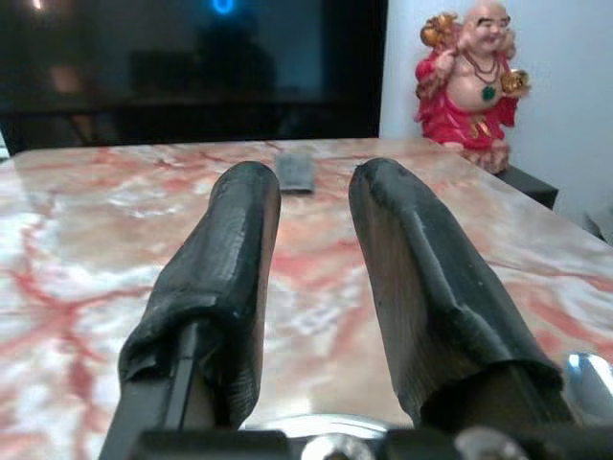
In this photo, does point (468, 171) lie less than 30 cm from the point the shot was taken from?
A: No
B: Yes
A
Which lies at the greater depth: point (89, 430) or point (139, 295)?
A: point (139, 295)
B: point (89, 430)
A
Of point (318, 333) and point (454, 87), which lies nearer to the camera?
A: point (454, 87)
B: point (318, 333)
B
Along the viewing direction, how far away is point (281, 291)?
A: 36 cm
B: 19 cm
A
